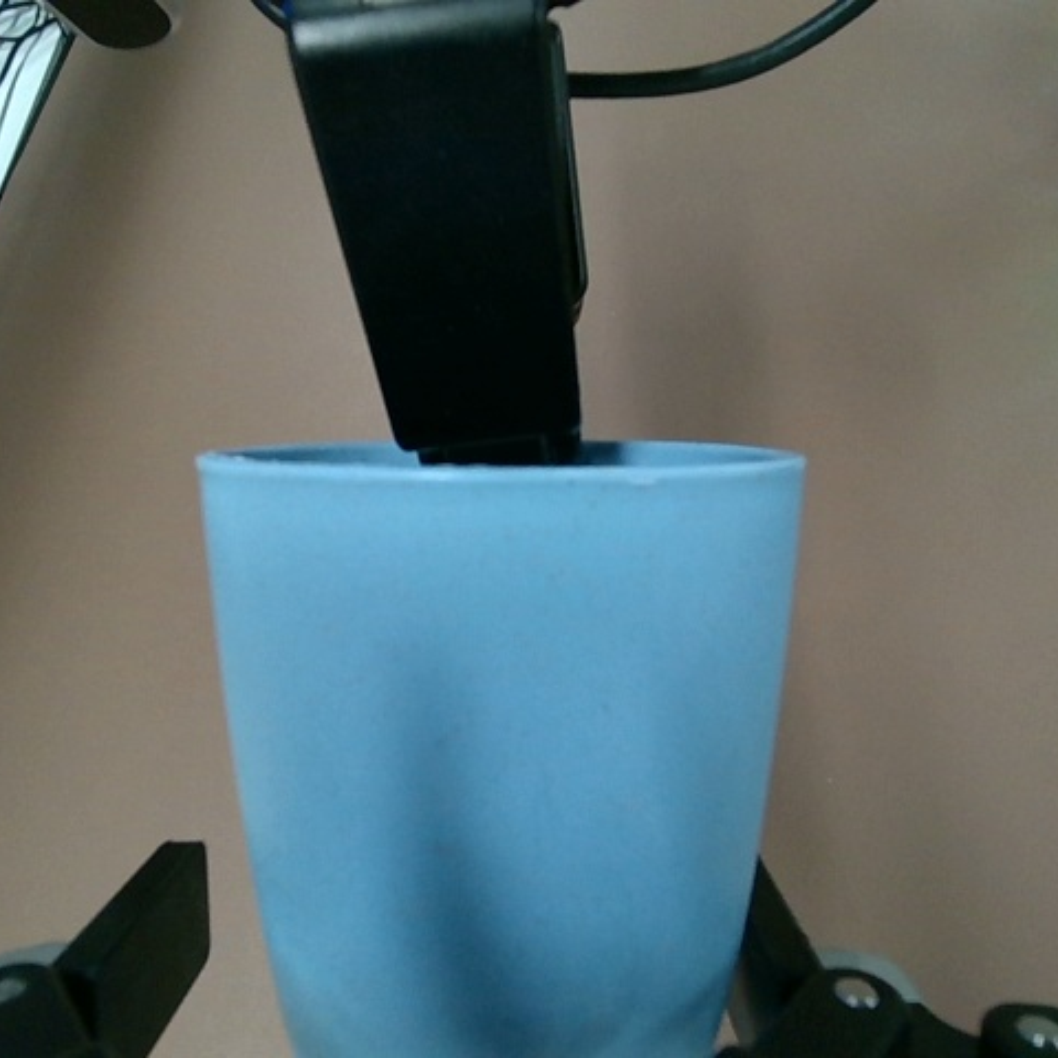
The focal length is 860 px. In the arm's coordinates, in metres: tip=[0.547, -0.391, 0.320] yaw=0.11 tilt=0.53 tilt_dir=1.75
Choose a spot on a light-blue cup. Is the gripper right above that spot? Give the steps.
Light-blue cup: pixel (501, 673)
Where the gripper would land: (462, 861)
Gap right in the picture ≈ 0.014 m
Gap up in the picture ≈ 0.014 m
Picture right, in the arm's axes = (cos(yaw), sin(yaw)) = (cos(0.11), sin(0.11)) = (0.994, 0.110)
Picture up, in the arm's axes = (-sin(yaw), cos(yaw)) = (-0.110, 0.994)
Move = gap right × picture right + gap up × picture up = 0.014 × (0.994, 0.110) + 0.014 × (-0.110, 0.994) = (0.012, 0.015) m
Target = tip + move = (0.547, -0.391) + (0.012, 0.015) = (0.559, -0.376) m
Length of the move = √(0.012² + 0.015²) = 0.019 m
Lined up (within 0.02 m)? 0.019 < 0.02, so yes
